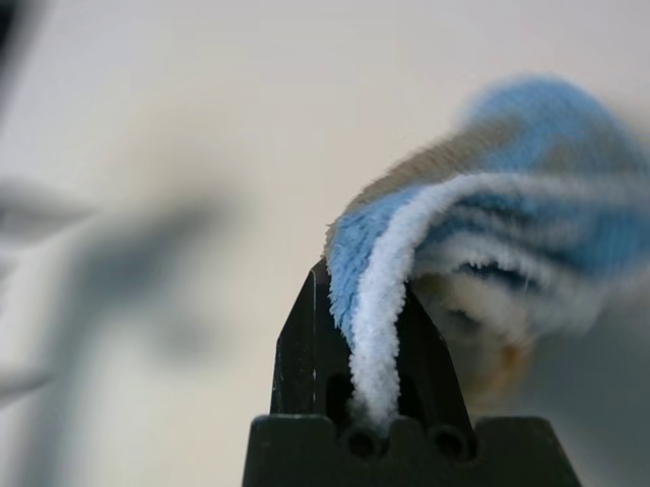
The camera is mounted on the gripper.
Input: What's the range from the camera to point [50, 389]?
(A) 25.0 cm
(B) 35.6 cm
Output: B
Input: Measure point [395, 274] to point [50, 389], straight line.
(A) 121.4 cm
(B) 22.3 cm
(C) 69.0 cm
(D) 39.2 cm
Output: D
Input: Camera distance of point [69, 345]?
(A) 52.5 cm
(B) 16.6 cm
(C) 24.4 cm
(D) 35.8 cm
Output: D
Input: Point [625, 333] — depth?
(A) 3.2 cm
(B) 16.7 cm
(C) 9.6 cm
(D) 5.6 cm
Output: B
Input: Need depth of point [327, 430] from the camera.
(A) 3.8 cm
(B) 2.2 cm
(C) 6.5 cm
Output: C
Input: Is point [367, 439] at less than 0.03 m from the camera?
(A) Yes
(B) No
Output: B
